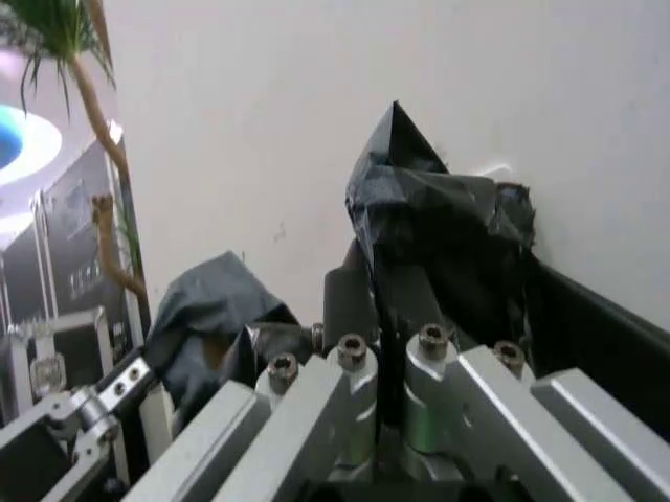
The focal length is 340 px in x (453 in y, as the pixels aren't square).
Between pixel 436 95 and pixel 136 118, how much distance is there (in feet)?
2.282

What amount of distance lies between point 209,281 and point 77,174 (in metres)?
1.876

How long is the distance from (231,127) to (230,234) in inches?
5.99

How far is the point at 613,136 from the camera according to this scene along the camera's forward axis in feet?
1.136

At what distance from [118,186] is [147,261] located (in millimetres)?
897

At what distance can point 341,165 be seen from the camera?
521 mm

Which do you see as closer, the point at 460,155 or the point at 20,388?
the point at 460,155

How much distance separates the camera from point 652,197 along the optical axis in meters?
0.332

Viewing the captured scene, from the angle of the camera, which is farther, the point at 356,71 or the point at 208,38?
the point at 208,38

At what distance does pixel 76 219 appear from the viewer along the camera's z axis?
5.538 ft

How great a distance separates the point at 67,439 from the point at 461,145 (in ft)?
1.410

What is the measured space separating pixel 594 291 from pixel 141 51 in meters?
0.909

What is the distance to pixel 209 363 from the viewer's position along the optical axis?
233mm

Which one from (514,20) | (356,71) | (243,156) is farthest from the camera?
(243,156)

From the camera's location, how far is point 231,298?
0.243m

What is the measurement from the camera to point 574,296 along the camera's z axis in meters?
0.342

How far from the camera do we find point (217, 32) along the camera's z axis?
65.1 centimetres

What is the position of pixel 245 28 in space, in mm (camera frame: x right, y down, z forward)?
(-155, -305, 614)

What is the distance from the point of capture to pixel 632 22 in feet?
1.104

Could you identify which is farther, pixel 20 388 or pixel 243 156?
pixel 20 388

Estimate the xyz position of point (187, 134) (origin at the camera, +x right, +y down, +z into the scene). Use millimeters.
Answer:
(-297, -186, 707)

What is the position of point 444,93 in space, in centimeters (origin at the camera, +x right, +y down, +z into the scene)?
(14.6, -15.4, 43.7)

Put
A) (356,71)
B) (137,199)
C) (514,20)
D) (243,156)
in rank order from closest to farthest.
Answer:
(514,20), (356,71), (243,156), (137,199)
